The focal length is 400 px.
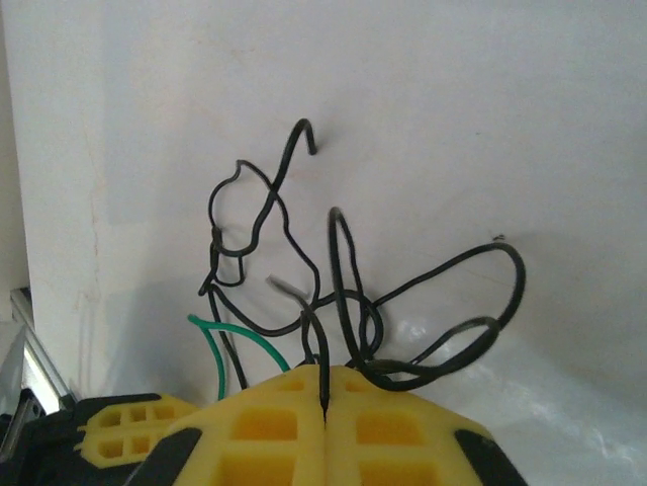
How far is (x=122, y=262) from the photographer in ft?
0.87

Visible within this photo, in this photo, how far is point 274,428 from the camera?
0.239 ft

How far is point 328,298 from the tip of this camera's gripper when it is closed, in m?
0.05

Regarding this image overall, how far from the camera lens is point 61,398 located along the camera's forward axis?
0.43 m

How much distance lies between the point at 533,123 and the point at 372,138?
0.04m

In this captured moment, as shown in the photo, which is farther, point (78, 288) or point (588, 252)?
point (78, 288)

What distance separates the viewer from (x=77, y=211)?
308 mm

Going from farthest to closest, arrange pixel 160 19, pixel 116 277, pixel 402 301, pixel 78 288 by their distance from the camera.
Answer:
pixel 78 288 > pixel 116 277 > pixel 160 19 > pixel 402 301

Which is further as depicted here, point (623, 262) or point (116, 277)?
point (116, 277)

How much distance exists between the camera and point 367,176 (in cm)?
12.3

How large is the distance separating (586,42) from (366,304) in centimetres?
8.7

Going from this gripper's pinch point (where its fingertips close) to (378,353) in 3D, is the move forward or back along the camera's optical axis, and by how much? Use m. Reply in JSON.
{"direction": "forward", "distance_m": 0.038}

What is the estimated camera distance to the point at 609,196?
84mm

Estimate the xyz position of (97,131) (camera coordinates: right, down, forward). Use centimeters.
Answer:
(-14.6, -7.3, 25.7)

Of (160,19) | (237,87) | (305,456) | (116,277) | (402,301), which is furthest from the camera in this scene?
(116,277)

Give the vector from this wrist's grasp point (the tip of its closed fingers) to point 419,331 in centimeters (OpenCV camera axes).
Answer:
(2.8, -0.7, 2.6)

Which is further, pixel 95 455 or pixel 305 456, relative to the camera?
pixel 95 455

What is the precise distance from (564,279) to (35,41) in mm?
392

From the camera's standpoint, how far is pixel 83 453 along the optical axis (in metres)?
0.17

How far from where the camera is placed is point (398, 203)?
11.8cm

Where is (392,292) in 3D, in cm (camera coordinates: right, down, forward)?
(2.2, 1.5, 12.3)

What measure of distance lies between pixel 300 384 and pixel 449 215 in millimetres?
60

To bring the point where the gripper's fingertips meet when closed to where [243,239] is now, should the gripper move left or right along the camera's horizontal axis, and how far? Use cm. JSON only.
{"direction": "left", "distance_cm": 3.5}

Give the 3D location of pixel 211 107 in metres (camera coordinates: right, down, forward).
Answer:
(-0.047, -0.058, 0.171)

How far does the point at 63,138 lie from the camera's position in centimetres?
30.4

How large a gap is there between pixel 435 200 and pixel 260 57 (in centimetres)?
8.7

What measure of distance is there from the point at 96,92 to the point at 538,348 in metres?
0.28
